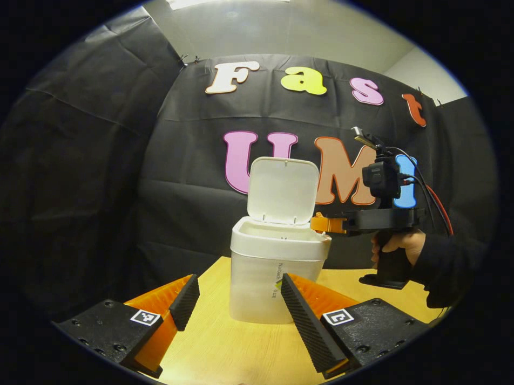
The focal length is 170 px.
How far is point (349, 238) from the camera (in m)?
0.624
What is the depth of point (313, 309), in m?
0.080
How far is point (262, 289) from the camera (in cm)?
30.6
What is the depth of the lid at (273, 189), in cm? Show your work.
True size ≈ 19.1 cm
Opposite edges: (249, 187), (316, 194)
Size in the image = √((316 − 249)² + (194 − 187)²) = 67 px
Distance = focal length × true size / size in the image = 170 × 19.1 / 67 = 48.5 cm
